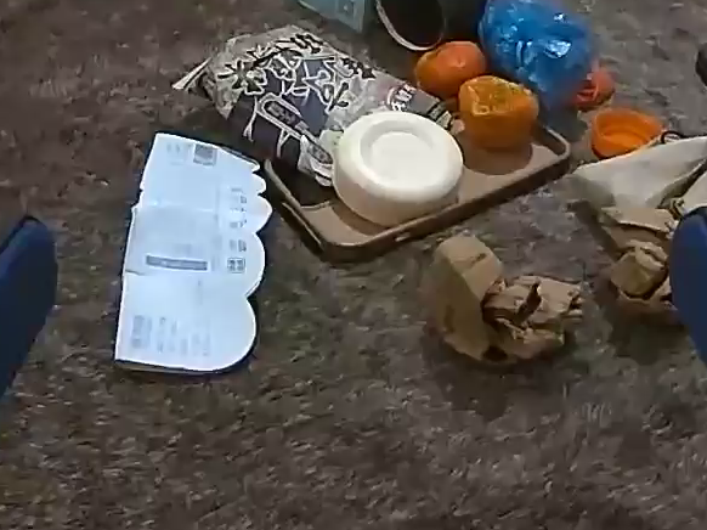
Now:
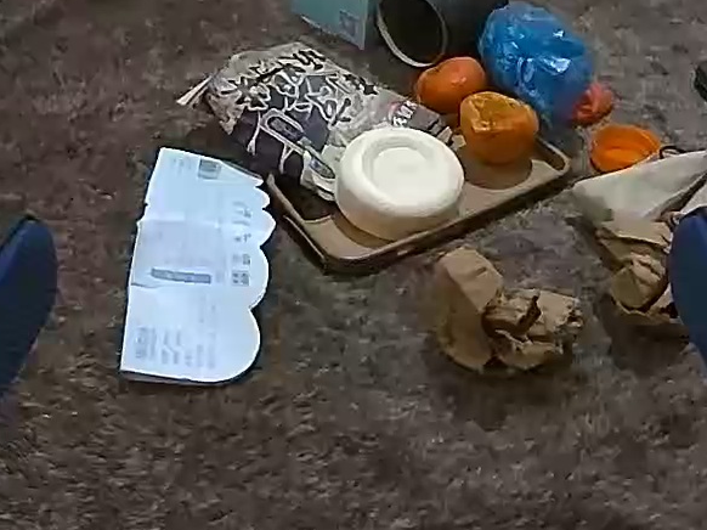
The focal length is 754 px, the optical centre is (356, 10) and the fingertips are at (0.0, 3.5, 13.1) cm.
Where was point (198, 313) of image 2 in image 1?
[194, 300]
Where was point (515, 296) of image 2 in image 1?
[515, 283]
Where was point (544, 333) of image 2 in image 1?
[545, 321]
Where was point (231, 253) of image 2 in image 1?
[227, 239]
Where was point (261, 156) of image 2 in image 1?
[258, 141]
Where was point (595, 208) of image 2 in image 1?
[597, 193]
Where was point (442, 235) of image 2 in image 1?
[441, 221]
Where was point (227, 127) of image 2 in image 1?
[224, 111]
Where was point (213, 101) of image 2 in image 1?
[209, 86]
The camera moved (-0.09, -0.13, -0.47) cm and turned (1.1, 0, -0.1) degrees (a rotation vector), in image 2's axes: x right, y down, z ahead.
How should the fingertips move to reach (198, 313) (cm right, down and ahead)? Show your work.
Same point in image 1: (194, 300)
Lens distortion: too large to triangulate
Depth ≈ 26.1 cm
Right of the camera ≈ -5.9 cm
Down from the camera ≈ 11.3 cm
Offset = (right, down, depth) − fingertips = (-5.9, 11.3, 26.1) − (0.0, 3.5, 13.1) = (-5.9, 7.8, 13.0) cm
Is that point where the fingertips would close? no
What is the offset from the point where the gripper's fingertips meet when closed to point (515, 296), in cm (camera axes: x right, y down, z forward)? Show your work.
Same point in image 1: (515, 283)
Lens distortion: too large to triangulate
Depth ≈ 25.0 cm
Right of the camera ≈ 5.7 cm
Down from the camera ≈ 10.1 cm
Offset = (right, down, depth) − fingertips = (5.7, 10.1, 25.0) − (0.0, 3.5, 13.1) = (5.7, 6.6, 11.9) cm
Is that point where the fingertips would close? no
